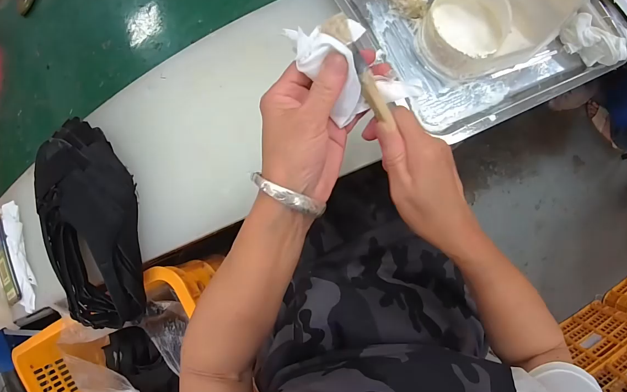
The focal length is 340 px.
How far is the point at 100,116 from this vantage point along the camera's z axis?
42.0cm

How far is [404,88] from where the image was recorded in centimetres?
25.7

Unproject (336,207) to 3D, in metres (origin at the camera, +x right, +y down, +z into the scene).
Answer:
(0.035, 0.017, 0.513)

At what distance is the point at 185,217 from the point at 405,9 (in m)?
0.363

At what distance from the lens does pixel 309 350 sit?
373mm

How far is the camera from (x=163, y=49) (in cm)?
46.6

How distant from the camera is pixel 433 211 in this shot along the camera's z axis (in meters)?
0.253

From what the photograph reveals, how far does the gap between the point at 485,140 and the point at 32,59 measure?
4.533ft

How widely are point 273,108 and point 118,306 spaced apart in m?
0.322

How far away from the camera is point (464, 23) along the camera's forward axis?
0.311 metres

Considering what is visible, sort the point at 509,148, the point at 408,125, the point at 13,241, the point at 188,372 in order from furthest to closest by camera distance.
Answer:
1. the point at 509,148
2. the point at 13,241
3. the point at 188,372
4. the point at 408,125

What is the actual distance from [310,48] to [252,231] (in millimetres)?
137

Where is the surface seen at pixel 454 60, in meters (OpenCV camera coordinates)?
(0.147, -0.142, 0.313)

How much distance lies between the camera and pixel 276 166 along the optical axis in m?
0.226

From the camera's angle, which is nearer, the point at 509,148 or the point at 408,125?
the point at 408,125

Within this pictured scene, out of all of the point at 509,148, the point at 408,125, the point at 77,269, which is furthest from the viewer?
the point at 509,148

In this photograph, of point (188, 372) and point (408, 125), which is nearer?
point (408, 125)

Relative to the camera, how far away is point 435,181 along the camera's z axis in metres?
0.248

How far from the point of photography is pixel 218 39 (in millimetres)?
394

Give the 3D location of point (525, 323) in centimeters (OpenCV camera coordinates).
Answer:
(20.2, 12.0, 26.1)

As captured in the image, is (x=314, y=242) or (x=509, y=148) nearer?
(x=314, y=242)

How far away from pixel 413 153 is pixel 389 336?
8.92 inches

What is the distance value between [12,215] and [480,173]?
133.4cm
